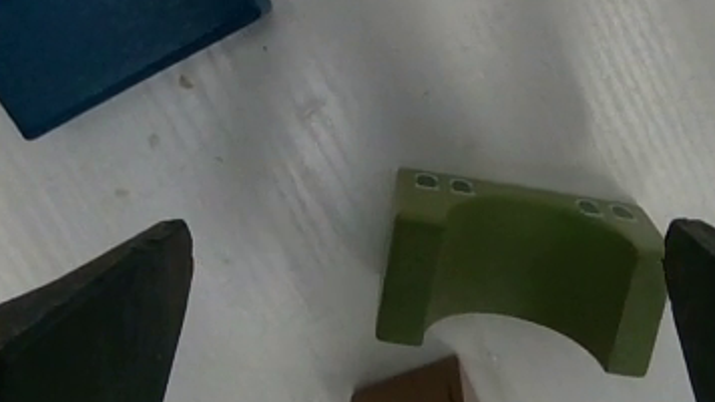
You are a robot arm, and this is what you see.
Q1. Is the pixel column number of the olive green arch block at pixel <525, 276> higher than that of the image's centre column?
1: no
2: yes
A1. 2

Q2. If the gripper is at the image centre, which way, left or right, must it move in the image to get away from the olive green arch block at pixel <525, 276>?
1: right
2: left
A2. 2

